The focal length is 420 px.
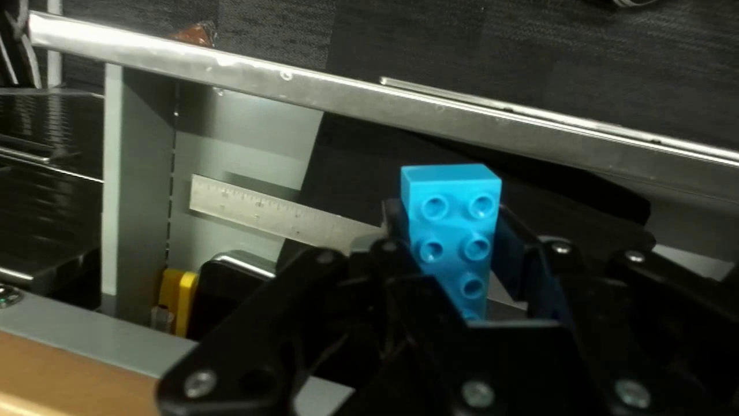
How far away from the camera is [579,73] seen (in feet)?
3.270

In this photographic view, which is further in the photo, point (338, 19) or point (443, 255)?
point (338, 19)

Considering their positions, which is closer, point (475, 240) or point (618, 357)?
point (618, 357)

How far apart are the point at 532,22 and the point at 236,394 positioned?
1099 millimetres

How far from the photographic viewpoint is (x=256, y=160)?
32.6 cm

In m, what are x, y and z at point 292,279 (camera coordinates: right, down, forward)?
(-0.020, 0.018, 0.107)

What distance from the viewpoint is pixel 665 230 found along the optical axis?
0.292 m

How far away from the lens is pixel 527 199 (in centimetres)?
28.0

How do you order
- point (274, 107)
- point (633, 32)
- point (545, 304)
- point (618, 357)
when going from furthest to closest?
point (633, 32) > point (274, 107) > point (545, 304) > point (618, 357)

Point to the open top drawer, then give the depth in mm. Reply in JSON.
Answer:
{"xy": [324, 90], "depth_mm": 247}

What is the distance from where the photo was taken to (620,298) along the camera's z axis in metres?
0.109

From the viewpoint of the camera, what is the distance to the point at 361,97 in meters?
0.245

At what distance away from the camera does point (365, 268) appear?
0.124 m

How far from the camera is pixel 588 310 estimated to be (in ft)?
0.297

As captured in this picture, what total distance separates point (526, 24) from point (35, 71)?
4.313ft

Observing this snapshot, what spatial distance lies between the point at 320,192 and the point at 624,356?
246 millimetres

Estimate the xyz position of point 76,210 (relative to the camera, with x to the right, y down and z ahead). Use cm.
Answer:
(-26.9, 0.0, 38.7)

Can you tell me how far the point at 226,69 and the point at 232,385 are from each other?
21.3 cm
